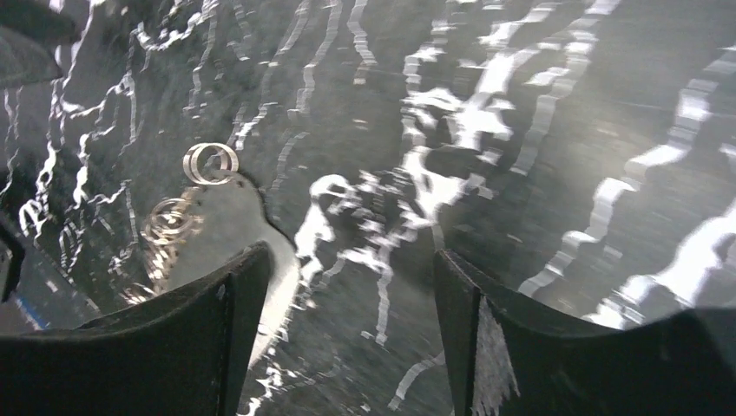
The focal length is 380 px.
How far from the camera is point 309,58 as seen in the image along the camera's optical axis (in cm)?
17.9

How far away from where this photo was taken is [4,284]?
0.320 metres

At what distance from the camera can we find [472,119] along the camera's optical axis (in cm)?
15.8

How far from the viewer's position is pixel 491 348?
0.263 ft

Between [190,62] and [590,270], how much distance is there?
0.731ft

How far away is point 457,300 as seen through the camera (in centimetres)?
10.7

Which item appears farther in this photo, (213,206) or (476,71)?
(213,206)

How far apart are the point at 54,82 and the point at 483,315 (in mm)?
311

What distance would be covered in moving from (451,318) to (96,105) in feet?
0.843

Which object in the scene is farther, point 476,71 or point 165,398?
point 476,71

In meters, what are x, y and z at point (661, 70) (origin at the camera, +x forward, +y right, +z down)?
(0.131, 0.103, -0.050)

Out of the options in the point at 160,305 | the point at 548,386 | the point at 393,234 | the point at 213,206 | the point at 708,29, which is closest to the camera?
the point at 548,386

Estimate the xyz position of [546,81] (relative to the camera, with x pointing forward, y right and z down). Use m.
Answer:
(0.145, 0.069, -0.051)

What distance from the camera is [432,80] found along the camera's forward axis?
16.0 cm

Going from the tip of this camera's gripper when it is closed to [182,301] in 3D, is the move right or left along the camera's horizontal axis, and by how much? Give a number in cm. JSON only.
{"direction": "left", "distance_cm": 3.8}

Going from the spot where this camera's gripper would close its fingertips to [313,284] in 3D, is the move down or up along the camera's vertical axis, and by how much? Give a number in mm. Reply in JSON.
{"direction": "down", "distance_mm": 22}

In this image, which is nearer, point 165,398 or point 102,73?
point 165,398

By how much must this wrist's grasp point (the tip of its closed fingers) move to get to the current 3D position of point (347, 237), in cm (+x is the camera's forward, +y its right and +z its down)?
(4.2, -0.3, -0.5)

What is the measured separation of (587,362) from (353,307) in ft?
0.519

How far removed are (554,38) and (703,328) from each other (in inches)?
5.40

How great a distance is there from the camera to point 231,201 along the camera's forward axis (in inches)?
8.47

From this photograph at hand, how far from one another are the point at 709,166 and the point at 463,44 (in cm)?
10.0

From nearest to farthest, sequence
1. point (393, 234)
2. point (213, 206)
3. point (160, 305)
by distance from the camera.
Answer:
1. point (160, 305)
2. point (393, 234)
3. point (213, 206)

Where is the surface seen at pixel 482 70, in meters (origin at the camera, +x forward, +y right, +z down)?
(0.152, 0.046, -0.057)

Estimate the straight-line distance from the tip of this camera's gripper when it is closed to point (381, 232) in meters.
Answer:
0.038

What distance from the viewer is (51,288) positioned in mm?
309

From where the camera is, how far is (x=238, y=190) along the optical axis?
0.211 m
